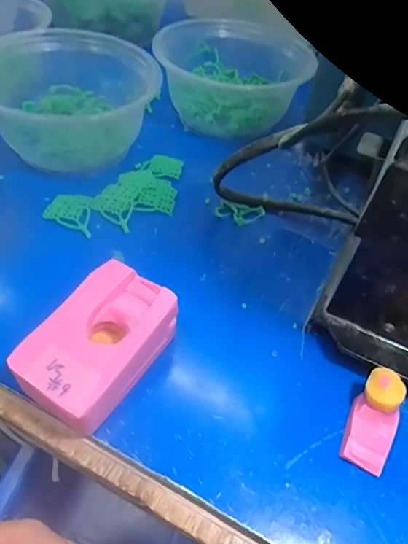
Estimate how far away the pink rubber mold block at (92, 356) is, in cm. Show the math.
Edges: (150, 281), (42, 408)
True size ≈ 8.2 cm
Size in the image = √((150 − 42)² + (408 − 281)²) = 167 px
Focal length ≈ 420 px
Distance = focal length × true size / size in the image = 420 × 8.2 / 167 = 20.6 cm
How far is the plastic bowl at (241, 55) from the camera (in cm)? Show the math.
Edges: (155, 57), (316, 57)
True size ≈ 14.2 cm
Size in the image = 316 − 155 = 161 px
Distance = focal length × true size / size in the image = 420 × 14.2 / 161 = 37.0 cm
